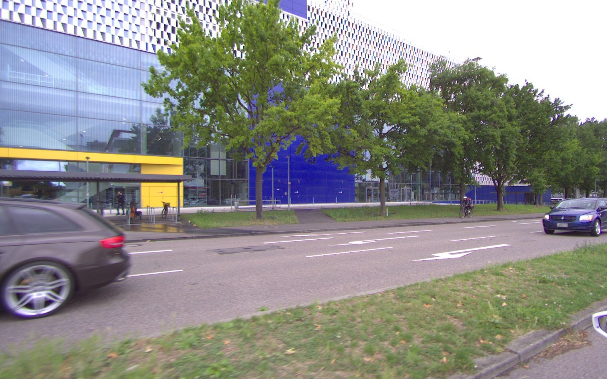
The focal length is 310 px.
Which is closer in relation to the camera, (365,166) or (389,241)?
(389,241)

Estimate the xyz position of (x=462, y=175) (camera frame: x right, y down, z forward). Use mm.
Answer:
(15526, -1588, 30862)

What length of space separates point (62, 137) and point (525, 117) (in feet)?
145

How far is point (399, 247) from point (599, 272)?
4.29 metres

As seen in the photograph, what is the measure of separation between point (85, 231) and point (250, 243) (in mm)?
6594

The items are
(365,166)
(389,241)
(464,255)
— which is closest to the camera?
(464,255)

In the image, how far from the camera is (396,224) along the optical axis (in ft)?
61.4

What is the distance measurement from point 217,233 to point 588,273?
1221 cm

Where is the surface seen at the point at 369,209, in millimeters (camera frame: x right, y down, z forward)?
(5919, 1630, 29050)

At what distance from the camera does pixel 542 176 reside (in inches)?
1957

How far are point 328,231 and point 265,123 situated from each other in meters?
6.71

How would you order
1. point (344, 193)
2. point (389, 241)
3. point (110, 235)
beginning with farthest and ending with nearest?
point (344, 193) → point (389, 241) → point (110, 235)

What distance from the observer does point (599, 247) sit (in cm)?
765

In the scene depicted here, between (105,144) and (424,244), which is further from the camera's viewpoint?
(105,144)

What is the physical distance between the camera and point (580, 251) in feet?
23.7

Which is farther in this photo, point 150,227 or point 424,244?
point 424,244

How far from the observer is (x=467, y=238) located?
10.9 metres

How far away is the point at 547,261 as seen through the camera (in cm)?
610

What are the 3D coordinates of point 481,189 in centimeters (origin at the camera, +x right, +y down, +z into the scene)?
(3747, -51, 6632)

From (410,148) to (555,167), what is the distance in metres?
39.7

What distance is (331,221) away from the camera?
1894cm

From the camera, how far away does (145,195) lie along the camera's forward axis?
104 ft

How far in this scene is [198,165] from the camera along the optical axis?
5029 cm
